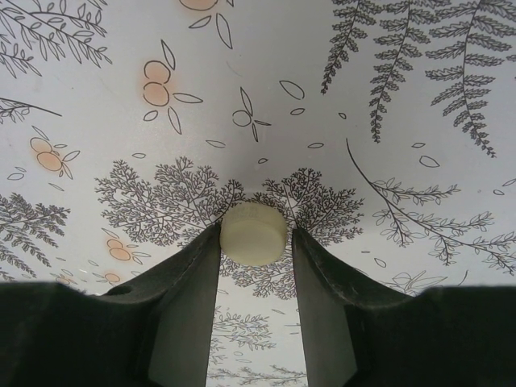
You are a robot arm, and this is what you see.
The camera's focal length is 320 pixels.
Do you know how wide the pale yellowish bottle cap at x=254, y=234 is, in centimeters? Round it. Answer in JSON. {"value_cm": 3}
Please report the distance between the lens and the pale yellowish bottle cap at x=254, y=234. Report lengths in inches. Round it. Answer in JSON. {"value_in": 5}
